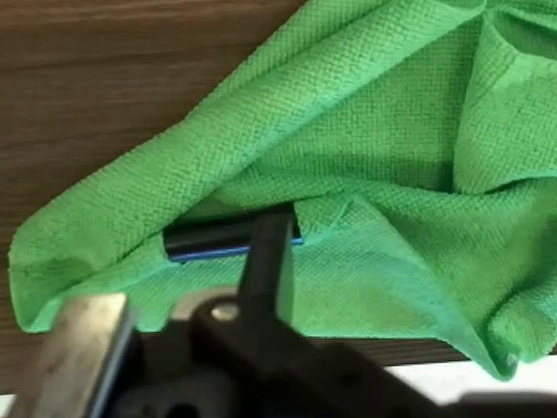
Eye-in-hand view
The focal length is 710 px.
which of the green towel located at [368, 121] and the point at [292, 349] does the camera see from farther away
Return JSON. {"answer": "green towel located at [368, 121]"}
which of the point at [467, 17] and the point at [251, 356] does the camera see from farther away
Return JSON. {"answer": "point at [467, 17]"}
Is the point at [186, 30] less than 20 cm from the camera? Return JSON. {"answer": false}
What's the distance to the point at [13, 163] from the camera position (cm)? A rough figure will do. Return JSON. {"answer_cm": 28}
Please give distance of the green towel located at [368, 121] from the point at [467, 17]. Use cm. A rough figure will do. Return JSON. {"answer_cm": 5}
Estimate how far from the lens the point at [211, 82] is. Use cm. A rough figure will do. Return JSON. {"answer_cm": 26}
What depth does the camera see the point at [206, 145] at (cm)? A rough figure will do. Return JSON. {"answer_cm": 25}
